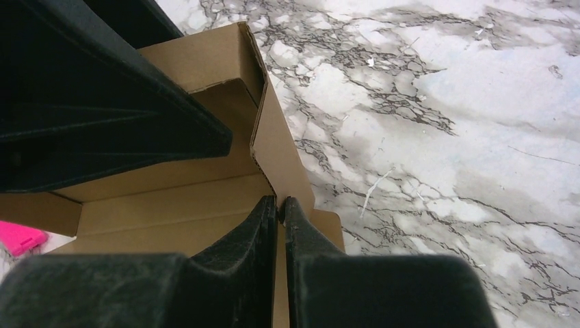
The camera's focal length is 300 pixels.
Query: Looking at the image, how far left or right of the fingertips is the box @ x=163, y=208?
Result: 9.0 cm to the left.
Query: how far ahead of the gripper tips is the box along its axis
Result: 3.7 cm forward.
